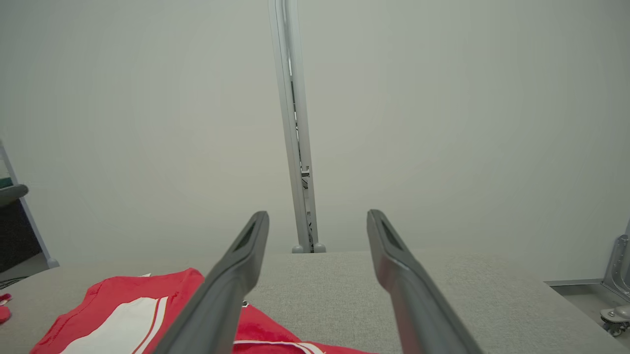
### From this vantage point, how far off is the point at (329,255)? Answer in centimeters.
48.3 cm

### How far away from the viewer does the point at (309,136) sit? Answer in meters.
0.719 m

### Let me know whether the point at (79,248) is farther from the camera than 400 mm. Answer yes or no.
yes

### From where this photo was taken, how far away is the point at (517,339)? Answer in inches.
10.1 in

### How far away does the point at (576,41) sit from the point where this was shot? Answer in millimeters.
578 mm

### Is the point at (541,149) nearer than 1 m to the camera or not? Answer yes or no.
yes

